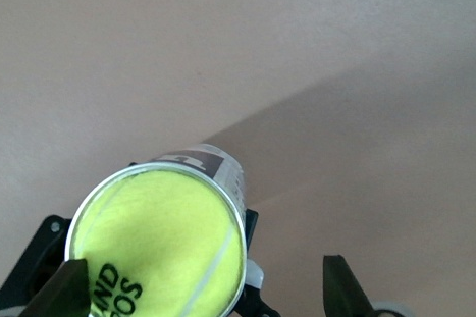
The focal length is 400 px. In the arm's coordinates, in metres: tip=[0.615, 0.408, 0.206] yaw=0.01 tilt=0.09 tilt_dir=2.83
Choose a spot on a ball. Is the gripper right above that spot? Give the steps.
Ball: at (161, 261)
Where the gripper would land: (207, 263)
Error right in the image ≈ -0.015 m
Error up in the image ≈ 0.008 m
Image right, in the arm's axes = (cos(yaw), sin(yaw)) = (cos(0.01), sin(0.01)) = (1.000, 0.010)
Image up, in the arm's axes = (-sin(yaw), cos(yaw)) = (-0.010, 1.000)
Move = error right × image right + error up × image up = -0.015 × (1.000, 0.010) + 0.008 × (-0.010, 1.000) = (-0.015, 0.008) m
New position = tip + move = (0.615, 0.408) + (-0.015, 0.008) = (0.600, 0.416) m
Distance to move = √((-0.015)² + 0.008²) = 0.017 m
Lined up (within 0.02 m)? 0.017 < 0.02, so yes
